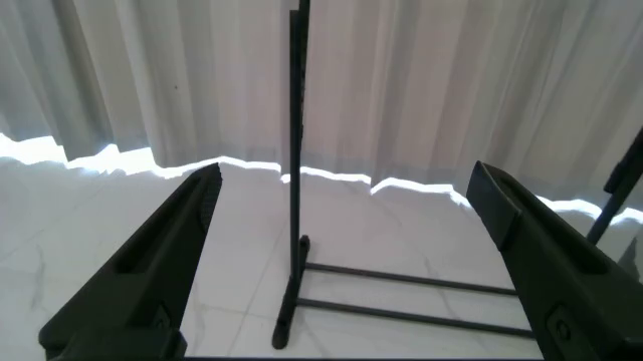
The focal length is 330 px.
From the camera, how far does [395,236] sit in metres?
1.194

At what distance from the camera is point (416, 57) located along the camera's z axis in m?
1.246

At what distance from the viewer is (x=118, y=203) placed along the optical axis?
122.2 cm

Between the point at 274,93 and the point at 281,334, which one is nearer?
the point at 281,334

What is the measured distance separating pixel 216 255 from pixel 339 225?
448mm

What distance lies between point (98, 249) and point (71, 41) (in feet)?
2.823

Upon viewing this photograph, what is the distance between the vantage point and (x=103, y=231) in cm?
108.9

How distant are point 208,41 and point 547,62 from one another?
1281 millimetres

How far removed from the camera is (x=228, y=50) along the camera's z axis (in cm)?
131.0

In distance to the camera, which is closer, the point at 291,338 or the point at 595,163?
the point at 291,338

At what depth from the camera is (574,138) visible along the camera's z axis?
1308mm

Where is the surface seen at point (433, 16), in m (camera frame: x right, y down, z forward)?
(0.408, -0.596, 1.165)

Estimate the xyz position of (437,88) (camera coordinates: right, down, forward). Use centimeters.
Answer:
(46.6, -37.1, 129.0)

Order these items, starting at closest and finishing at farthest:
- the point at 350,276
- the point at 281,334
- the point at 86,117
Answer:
the point at 281,334 → the point at 350,276 → the point at 86,117

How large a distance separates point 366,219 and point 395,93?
520 millimetres

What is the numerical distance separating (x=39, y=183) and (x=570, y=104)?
209.2 centimetres

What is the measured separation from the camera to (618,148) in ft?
4.259

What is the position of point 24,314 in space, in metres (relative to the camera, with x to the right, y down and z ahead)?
(-0.741, 0.332, 0.814)

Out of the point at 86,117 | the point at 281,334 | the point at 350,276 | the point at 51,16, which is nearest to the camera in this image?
the point at 281,334

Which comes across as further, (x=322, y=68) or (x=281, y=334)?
(x=322, y=68)

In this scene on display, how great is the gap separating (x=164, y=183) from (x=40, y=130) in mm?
694

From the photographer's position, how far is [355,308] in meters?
0.906

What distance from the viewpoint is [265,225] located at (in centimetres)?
119.2
